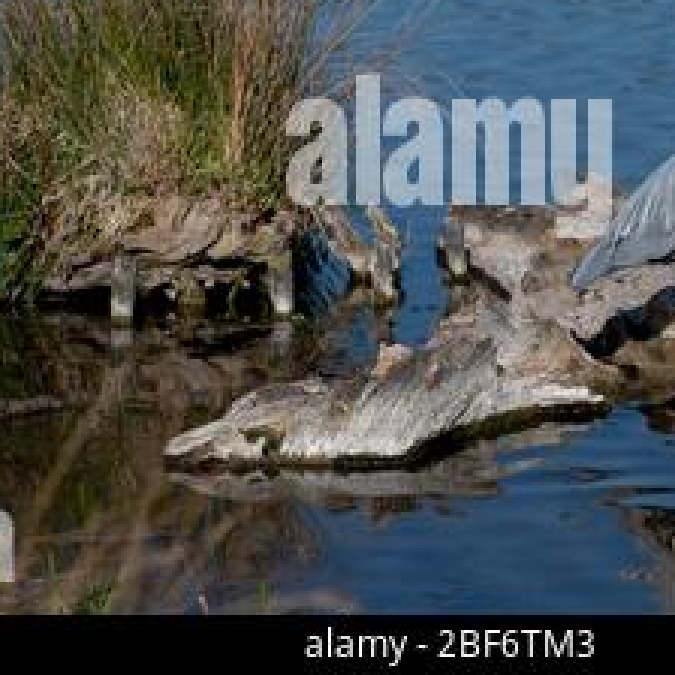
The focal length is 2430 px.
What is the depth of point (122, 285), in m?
11.41
